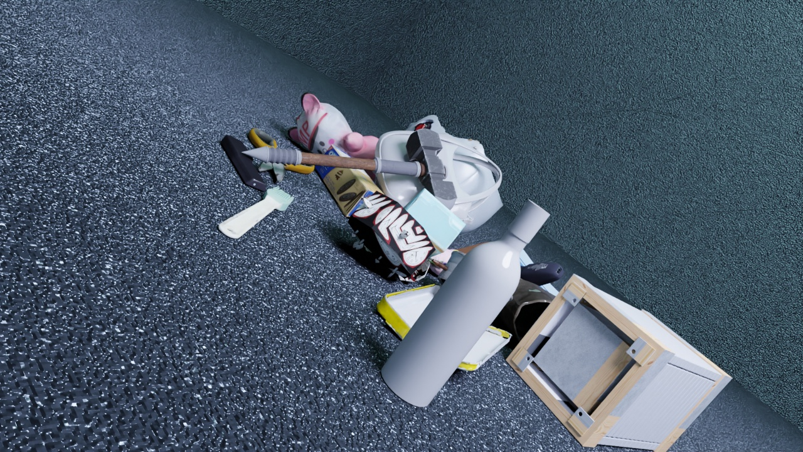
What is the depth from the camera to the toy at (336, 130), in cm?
110.8
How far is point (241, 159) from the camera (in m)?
0.776
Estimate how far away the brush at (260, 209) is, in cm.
66.2
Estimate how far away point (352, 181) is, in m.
0.943
